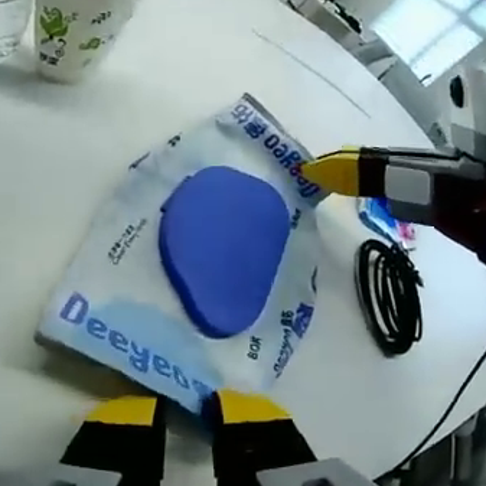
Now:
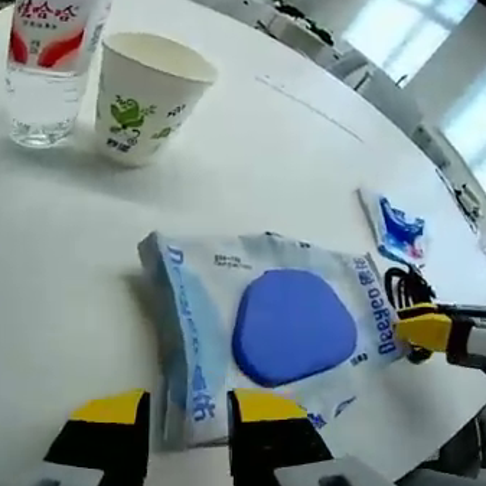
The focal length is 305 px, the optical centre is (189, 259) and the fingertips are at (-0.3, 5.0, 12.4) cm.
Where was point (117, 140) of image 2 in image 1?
[47, 53]
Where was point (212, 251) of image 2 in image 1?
[127, 162]
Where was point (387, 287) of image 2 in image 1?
[362, 260]
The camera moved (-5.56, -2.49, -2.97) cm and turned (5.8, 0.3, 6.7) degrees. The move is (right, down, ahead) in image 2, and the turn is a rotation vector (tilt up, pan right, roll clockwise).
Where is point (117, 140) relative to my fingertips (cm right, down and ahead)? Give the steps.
Same point in image 1: (47, 53)
Lens distortion: too large to triangulate
Estimated depth ≈ 18.2 cm
Right of the camera ≈ -4.6 cm
Down from the camera ≈ -7.6 cm
Offset = (right, down, depth) - fingertips = (-4.6, -7.6, 18.2) - (-0.3, 5.0, 12.4) = (-4.3, -12.6, 5.8) cm
If I closed now, would that point be between the fingertips? no
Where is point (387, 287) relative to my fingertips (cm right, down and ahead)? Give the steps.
Same point in image 1: (362, 260)
Lens distortion: too large to triangulate
Estimated depth ≈ 26.8 cm
Right of the camera ≈ 20.6 cm
Down from the camera ≈ 3.0 cm
Offset = (right, down, depth) - fingertips = (20.6, 3.0, 26.8) - (-0.3, 5.0, 12.4) = (20.9, -2.0, 14.4) cm
If I closed now, would that point be between the fingertips? no
